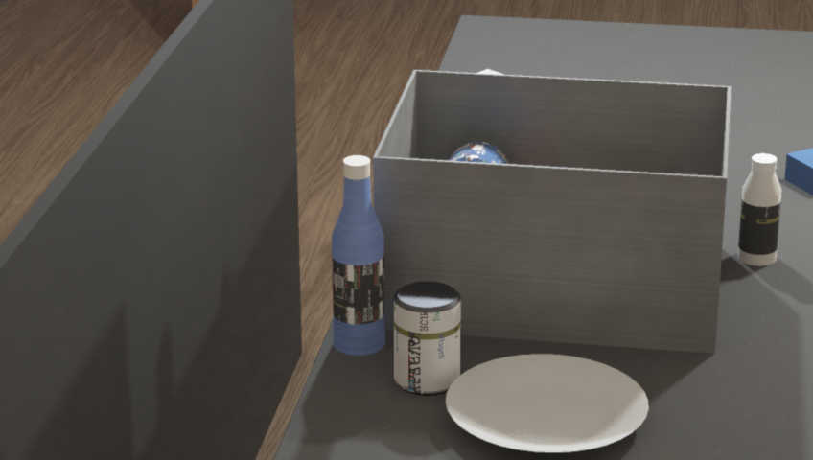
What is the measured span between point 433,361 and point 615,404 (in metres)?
0.205

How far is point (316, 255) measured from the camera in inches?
166.68

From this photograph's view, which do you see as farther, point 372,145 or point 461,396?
point 372,145

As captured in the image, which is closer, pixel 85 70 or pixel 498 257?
pixel 498 257

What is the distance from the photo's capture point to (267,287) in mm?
3487

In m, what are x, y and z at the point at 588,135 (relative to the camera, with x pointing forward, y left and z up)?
(2.594, -0.231, 0.120)

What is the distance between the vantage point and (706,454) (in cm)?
215.2

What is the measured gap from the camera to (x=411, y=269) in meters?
2.379

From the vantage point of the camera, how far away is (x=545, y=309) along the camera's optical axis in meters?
2.373

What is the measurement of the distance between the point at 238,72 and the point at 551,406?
1.117 meters

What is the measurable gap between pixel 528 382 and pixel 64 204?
57.2 centimetres

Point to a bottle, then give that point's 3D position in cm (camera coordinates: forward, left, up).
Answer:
[358, 266], at (231.2, 5.5, -4.2)

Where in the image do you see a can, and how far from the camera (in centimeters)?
[427, 337], 223.6 centimeters

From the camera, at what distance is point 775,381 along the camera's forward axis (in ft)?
7.540

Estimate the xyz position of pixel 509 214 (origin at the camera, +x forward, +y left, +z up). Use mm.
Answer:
(2331, -118, 18)

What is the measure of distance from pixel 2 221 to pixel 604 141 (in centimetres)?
212.3

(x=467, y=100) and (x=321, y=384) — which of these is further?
(x=467, y=100)

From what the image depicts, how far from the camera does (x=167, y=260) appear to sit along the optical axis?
282.2 centimetres

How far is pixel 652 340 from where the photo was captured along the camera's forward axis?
236.7 cm
